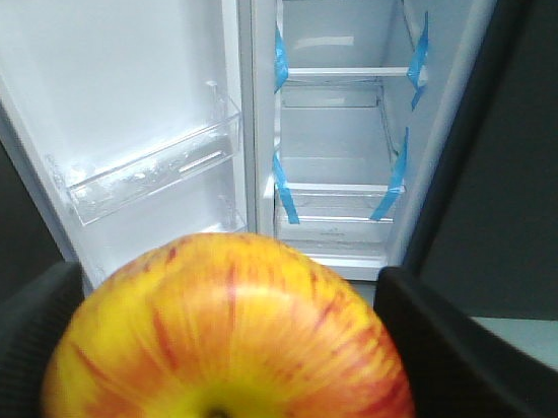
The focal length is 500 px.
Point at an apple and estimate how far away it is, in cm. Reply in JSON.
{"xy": [227, 339], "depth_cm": 8.5}
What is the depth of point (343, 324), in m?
0.09
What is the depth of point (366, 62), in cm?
135.7
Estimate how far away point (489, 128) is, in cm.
82.5
